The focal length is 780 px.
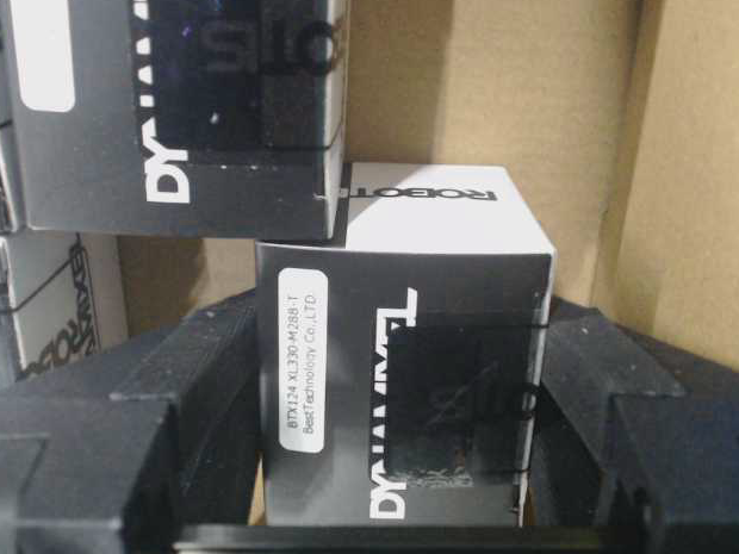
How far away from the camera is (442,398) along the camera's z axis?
146mm

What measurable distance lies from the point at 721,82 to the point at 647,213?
0.035 meters

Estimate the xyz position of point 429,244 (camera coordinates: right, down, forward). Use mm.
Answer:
(11, -6, 138)

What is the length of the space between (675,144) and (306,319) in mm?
73

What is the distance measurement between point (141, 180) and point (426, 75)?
0.070 meters

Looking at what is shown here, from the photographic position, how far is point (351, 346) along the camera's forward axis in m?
0.143

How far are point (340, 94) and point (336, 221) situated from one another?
0.034 meters

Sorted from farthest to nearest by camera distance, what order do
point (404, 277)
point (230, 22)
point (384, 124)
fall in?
point (384, 124), point (404, 277), point (230, 22)

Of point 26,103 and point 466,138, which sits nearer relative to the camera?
point 26,103

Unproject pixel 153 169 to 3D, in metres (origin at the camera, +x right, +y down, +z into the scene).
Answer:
(-0.032, -0.016, 0.114)

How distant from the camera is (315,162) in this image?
11.5 cm

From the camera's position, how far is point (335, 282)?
0.456 feet

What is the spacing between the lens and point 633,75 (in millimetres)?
160

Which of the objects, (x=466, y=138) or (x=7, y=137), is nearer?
(x=7, y=137)

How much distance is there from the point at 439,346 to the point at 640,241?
0.152 feet

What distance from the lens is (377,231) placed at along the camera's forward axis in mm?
145

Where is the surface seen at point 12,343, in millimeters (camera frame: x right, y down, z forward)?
(-58, 11, 126)

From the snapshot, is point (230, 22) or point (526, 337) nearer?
point (230, 22)

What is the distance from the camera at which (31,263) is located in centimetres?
12.8

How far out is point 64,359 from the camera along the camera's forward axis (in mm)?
143

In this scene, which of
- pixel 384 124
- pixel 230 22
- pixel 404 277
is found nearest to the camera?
pixel 230 22

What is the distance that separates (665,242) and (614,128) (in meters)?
0.036

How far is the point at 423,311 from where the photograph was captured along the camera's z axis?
0.140 m
